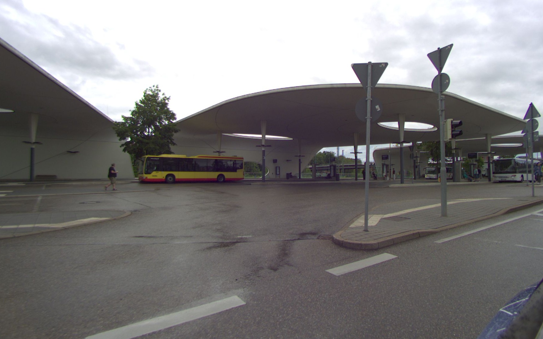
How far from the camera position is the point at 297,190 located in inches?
778

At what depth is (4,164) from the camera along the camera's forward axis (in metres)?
35.2

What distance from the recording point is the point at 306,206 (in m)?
11.4

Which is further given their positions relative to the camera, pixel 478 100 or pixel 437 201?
pixel 478 100

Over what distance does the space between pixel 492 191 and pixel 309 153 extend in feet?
157

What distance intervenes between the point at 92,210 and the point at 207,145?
40539 mm

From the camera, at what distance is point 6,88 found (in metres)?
20.5

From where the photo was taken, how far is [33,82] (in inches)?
795

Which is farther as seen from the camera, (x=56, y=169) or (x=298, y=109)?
(x=56, y=169)

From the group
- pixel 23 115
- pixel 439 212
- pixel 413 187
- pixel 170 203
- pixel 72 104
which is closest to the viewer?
pixel 439 212

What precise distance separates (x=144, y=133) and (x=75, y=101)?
24.9ft

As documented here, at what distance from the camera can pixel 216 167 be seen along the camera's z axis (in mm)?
35356

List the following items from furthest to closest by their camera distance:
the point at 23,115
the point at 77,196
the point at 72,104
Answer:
the point at 23,115
the point at 72,104
the point at 77,196

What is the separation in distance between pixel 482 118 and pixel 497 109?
95.4 inches

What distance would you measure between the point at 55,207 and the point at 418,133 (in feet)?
153

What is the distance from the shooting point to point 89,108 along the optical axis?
28.8 metres

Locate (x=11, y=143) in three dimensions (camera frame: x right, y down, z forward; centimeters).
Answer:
(-3121, -300, 3545)

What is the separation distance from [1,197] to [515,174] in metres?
48.9

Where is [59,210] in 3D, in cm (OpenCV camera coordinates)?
(-728, 135, 1016)

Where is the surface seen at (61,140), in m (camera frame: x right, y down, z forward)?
(-27.16, -3.58, 38.26)

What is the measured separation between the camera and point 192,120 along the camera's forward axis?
34.9m

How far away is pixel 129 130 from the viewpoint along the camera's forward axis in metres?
31.4

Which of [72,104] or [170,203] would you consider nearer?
[170,203]
